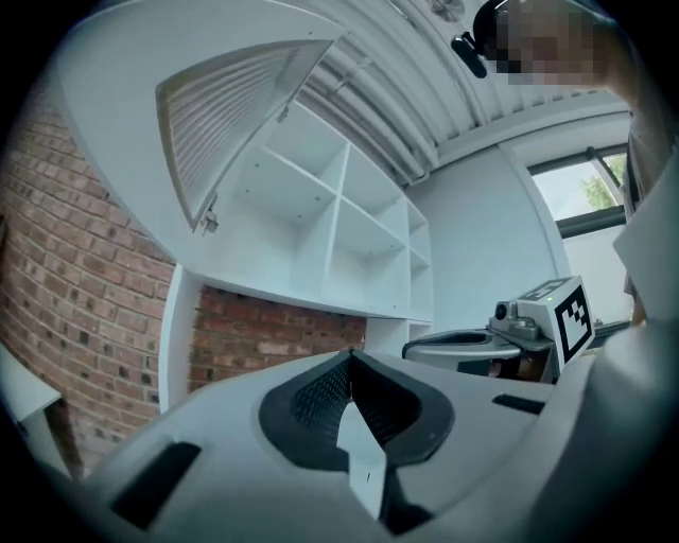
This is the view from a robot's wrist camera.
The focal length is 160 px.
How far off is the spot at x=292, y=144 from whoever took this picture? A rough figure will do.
56cm.

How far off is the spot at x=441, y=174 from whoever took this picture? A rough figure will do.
127cm.

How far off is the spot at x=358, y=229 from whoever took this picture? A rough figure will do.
62cm.

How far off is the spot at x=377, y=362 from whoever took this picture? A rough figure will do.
9cm.

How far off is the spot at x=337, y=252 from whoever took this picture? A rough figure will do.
74cm.

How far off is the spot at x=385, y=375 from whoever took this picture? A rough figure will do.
7cm.

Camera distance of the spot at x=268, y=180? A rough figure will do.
41cm.

